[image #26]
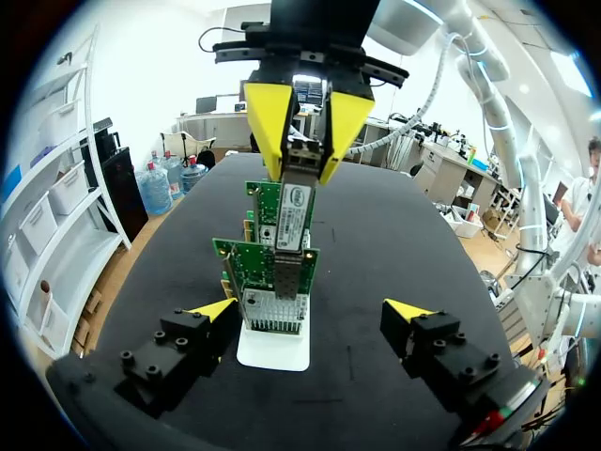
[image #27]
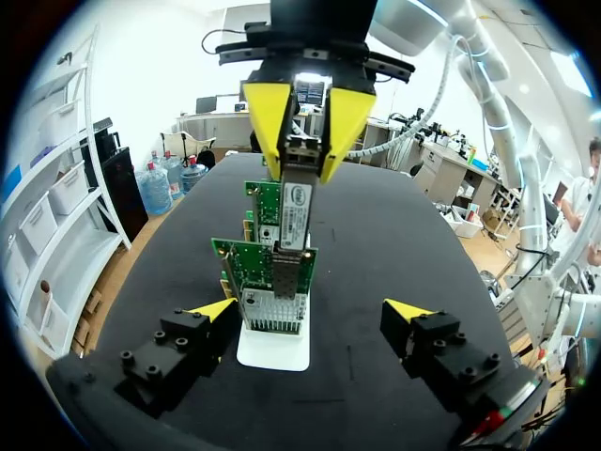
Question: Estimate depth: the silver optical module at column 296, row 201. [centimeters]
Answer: 9.5 cm

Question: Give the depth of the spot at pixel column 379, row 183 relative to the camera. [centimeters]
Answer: 57.8 cm

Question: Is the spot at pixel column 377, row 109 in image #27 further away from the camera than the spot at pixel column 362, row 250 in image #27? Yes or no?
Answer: yes

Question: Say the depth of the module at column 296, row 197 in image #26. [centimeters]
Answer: 9.1 cm

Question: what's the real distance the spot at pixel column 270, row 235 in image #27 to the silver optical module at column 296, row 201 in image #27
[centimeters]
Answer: 11.3 cm

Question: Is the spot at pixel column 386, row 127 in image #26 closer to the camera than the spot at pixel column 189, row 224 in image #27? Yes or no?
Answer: no

